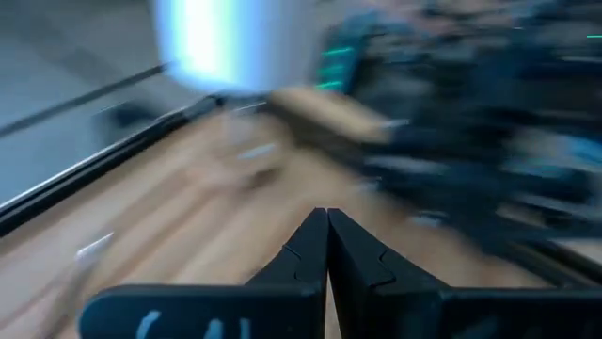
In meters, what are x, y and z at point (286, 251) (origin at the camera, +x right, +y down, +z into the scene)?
(-0.004, 0.019, 0.072)

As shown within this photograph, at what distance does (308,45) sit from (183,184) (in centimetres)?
26.0

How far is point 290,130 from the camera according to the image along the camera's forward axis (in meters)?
0.56

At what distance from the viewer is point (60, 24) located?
2.33 m

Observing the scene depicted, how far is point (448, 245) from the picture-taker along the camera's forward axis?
0.46 metres

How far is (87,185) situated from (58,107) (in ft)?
5.92

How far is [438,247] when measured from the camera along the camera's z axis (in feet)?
1.49

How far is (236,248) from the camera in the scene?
1.280 ft

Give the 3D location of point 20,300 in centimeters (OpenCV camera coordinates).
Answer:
(-28.5, 12.8, 30.4)

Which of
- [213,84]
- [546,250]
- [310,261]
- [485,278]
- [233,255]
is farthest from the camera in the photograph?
[546,250]

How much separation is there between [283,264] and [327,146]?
1.615ft

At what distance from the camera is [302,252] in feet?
0.23

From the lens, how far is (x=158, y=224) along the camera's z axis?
39.1 centimetres

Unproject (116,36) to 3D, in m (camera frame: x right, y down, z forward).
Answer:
(-1.470, -1.072, 2.367)

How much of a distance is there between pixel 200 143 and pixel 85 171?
15.6 centimetres

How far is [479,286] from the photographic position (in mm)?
420

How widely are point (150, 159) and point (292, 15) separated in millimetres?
308

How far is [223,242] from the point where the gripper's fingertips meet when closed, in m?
0.31

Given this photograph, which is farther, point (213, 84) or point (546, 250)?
point (546, 250)

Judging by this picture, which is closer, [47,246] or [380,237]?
[47,246]

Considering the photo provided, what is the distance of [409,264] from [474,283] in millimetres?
434

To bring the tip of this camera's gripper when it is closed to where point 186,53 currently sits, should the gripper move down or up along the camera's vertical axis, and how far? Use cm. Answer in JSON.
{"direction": "up", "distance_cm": 14.5}

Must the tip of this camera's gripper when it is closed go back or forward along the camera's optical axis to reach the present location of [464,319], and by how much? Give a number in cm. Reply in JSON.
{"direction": "back", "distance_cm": 7.3}

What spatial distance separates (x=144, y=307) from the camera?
0.113 feet

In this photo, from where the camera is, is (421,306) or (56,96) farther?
(56,96)

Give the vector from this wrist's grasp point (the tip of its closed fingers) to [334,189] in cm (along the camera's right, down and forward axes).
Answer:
(4.0, 0.8, 38.5)

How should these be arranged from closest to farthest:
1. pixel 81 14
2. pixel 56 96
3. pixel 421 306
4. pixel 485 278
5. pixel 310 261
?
pixel 421 306 < pixel 310 261 < pixel 485 278 < pixel 56 96 < pixel 81 14
